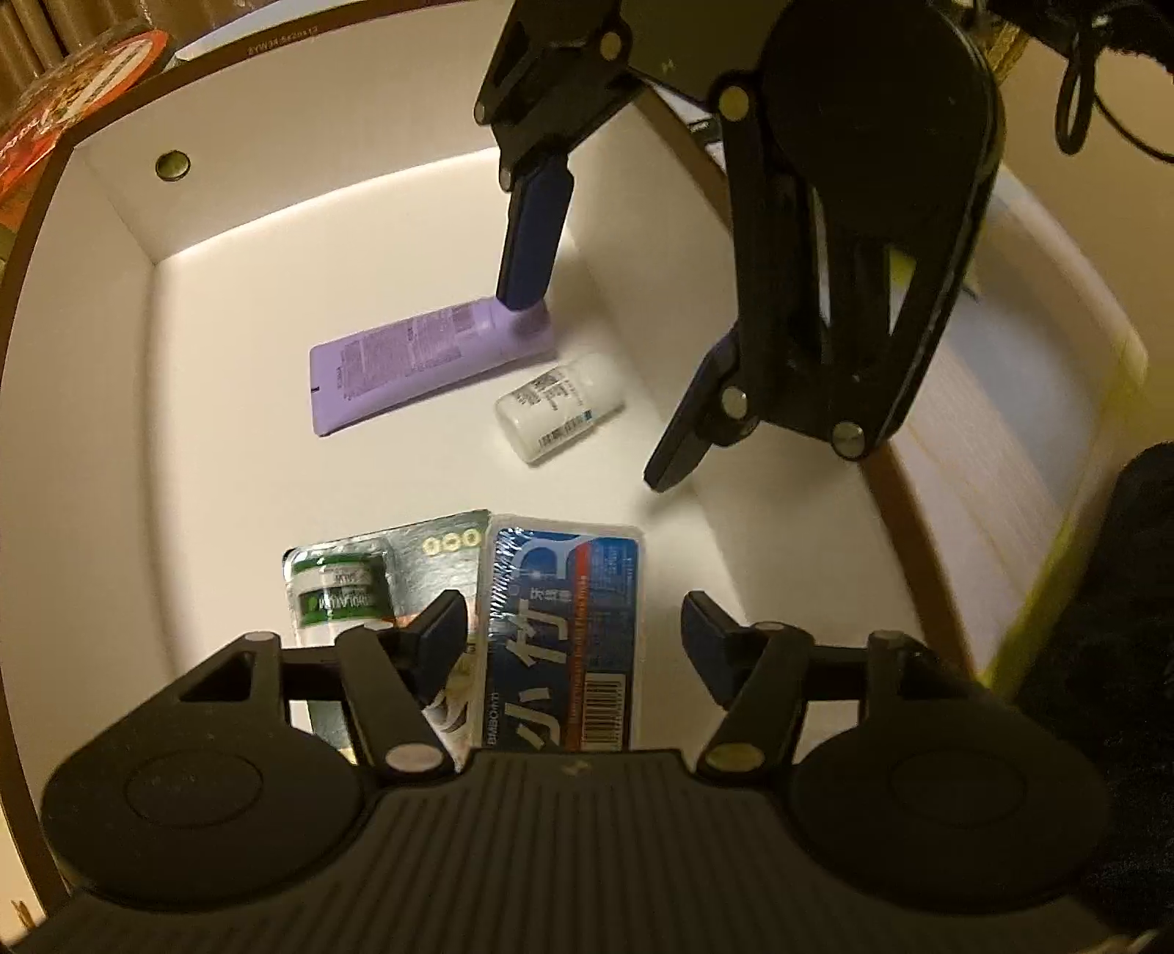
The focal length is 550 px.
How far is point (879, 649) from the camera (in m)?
0.082
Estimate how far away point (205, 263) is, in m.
0.240
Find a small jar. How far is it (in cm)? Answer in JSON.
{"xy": [344, 587], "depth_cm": 17.6}
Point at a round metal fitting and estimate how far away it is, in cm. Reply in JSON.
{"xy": [172, 166], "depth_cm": 18.9}
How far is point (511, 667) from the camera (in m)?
0.165
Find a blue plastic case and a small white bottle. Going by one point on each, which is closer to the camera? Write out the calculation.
Blue plastic case: at (565, 624), depth ≈ 17.1 cm
Small white bottle: at (557, 408), depth ≈ 20.6 cm
Compare the depths: 17.1 < 20.6
Closer to the camera: blue plastic case
